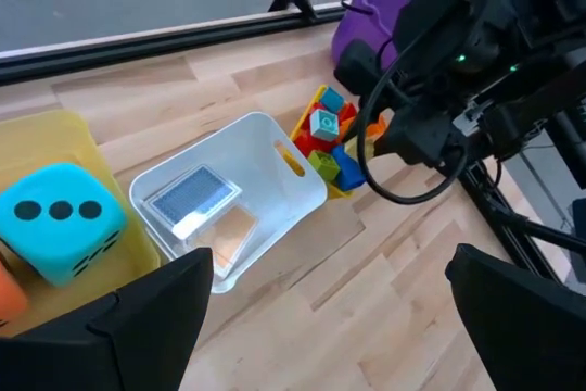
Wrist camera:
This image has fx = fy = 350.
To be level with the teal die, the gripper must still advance 6.4 inches.
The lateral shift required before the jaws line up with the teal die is 8.2 inches left.
